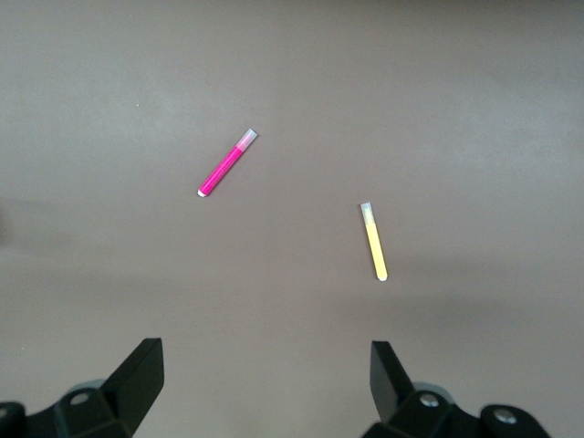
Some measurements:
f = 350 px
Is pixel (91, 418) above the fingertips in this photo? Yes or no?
no
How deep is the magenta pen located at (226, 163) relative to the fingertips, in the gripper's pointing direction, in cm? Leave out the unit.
41.1
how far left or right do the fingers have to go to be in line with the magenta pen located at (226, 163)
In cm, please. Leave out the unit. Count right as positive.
-9.2
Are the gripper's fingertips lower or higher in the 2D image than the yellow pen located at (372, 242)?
lower
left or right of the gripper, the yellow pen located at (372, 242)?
right
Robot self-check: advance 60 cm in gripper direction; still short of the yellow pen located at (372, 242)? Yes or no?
no
